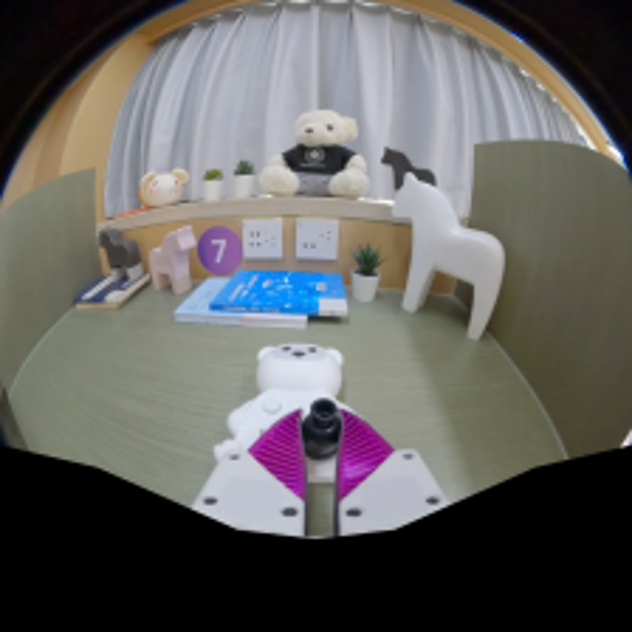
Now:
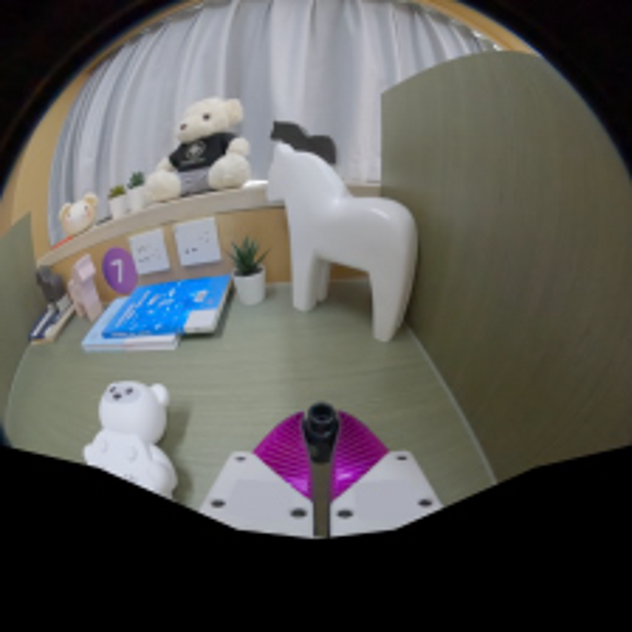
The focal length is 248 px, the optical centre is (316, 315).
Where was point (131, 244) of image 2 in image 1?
[243, 226]
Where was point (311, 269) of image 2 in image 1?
[426, 279]
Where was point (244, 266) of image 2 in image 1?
[367, 267]
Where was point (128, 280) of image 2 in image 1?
[229, 262]
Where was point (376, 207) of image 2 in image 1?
[483, 239]
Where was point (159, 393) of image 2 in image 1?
[336, 356]
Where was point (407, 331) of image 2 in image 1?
[487, 334]
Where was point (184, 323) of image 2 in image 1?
[318, 306]
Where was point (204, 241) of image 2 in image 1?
[325, 239]
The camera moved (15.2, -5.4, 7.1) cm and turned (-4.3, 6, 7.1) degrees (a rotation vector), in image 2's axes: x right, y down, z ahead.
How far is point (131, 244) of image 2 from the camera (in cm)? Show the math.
In image 1: (243, 226)
Lens distortion: too large to triangulate
Depth by eye: about 38.5 cm
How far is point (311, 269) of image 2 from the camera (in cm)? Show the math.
In image 1: (426, 279)
Lens distortion: too large to triangulate
Depth by eye: about 35.5 cm
